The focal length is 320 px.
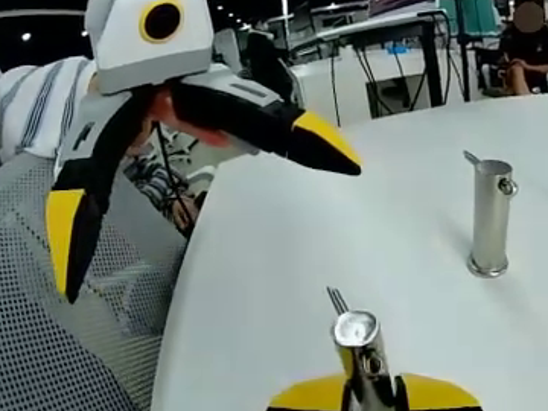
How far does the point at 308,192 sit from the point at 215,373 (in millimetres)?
205

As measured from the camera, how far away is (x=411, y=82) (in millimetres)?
1949

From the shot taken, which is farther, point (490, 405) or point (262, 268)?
point (262, 268)

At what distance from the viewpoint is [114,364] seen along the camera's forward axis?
18.3 centimetres

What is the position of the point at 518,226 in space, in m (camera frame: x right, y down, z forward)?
(0.166, 0.011, 0.175)

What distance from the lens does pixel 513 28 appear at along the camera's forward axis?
1.596m

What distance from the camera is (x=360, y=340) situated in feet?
0.256

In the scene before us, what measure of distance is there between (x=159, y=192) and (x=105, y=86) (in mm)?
720

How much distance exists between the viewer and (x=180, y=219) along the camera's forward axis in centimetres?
83.0

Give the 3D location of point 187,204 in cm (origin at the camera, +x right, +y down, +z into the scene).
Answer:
(-23.8, -0.5, 86.8)

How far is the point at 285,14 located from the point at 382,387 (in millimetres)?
5748

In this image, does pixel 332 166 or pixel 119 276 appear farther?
pixel 119 276

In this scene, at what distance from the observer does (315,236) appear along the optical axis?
0.246m

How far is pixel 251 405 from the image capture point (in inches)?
5.23

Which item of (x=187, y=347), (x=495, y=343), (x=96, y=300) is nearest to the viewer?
(x=495, y=343)

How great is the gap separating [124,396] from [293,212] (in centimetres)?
21.0

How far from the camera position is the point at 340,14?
470.0cm
